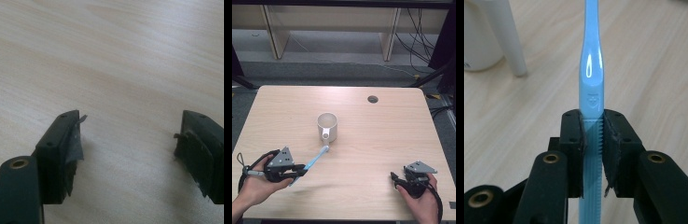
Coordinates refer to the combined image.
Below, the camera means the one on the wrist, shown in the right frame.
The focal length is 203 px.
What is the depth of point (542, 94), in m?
0.224
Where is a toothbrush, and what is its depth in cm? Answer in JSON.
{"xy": [591, 93], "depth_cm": 9.6}
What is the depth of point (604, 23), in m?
0.278
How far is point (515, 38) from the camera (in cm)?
18.9
